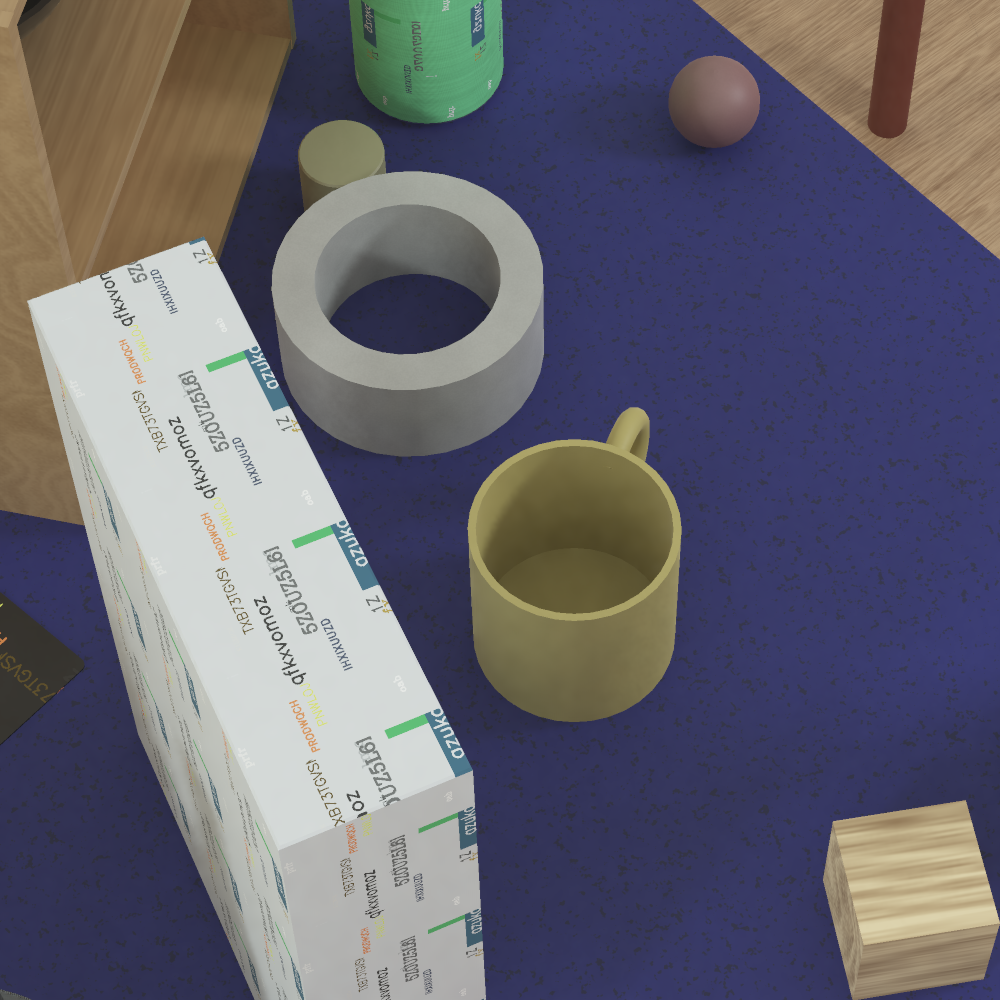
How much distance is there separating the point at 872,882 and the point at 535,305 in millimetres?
283

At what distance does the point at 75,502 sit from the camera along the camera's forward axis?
47.36 inches

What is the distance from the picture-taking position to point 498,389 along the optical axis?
47.87 inches

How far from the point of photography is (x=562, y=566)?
119.8 centimetres

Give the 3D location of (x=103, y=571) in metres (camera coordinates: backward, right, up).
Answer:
(-1.032, -0.136, -0.025)

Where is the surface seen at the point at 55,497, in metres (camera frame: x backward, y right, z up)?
(-1.203, -0.178, 0.001)

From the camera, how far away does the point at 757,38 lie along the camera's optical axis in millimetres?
2179

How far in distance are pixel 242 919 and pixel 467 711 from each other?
175mm

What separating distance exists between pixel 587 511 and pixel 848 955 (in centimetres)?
20.4

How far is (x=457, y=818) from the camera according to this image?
2.804 ft

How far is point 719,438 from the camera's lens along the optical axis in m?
1.234

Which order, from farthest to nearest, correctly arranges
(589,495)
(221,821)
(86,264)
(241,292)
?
1. (241,292)
2. (589,495)
3. (86,264)
4. (221,821)

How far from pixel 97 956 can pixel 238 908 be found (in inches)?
4.59

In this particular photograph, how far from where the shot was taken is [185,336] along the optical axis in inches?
36.03

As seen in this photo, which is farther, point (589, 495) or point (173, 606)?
point (589, 495)

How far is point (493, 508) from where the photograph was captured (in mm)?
1146

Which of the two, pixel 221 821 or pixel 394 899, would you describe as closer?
pixel 394 899
